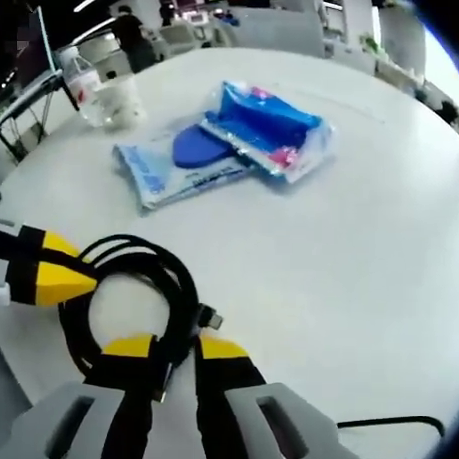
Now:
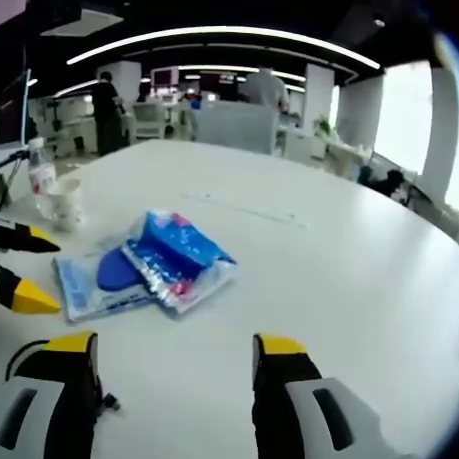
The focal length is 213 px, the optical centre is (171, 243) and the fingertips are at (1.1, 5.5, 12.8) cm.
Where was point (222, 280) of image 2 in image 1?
[327, 151]
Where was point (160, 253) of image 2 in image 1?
[248, 124]
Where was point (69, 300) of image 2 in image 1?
[141, 184]
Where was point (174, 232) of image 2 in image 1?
[259, 101]
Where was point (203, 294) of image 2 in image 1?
[311, 163]
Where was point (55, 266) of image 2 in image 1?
[118, 154]
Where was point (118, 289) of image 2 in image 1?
[204, 165]
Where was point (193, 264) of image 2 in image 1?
[295, 126]
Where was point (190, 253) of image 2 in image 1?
[289, 114]
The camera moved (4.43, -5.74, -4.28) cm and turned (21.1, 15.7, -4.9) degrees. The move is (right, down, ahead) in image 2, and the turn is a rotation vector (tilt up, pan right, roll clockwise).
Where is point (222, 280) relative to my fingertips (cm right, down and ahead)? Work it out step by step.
Same point in image 1: (327, 151)
Lens distortion: too large to triangulate
Estimated depth ≈ 23.9 cm
Right of the camera ≈ 5.9 cm
Down from the camera ≈ 4.3 cm
From the fingertips = (right, down, depth) − fingertips = (5.9, 4.3, 23.9) − (1.1, 5.5, 12.8) = (4.8, -1.2, 11.1) cm
Between the fingers? no
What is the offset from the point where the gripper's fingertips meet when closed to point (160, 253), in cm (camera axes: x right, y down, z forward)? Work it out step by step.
Same point in image 1: (248, 124)
Lens distortion: too large to triangulate
Estimated depth ≈ 27.4 cm
Right of the camera = (x − centre x) × depth ÷ focal length = (160 − 171) × 27.4 ÷ 213 = -1.4 cm
Down from the camera = (y − centre y) × depth ÷ focal length = (253 − 243) × 27.4 ÷ 213 = 1.3 cm
From the fingertips = (right, down, depth) − fingertips = (-1.4, 1.3, 27.4) − (1.1, 5.5, 12.8) = (-2.5, -4.2, 14.6) cm
Between the fingers? no
